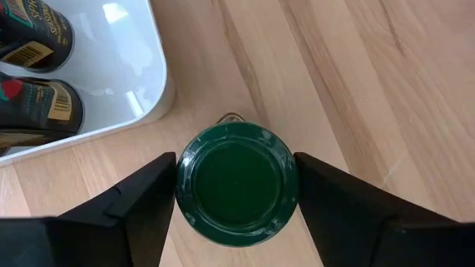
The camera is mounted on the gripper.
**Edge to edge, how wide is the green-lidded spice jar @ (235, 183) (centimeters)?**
About 4.2 centimeters.

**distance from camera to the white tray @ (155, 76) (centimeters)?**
About 20.2 centimeters.

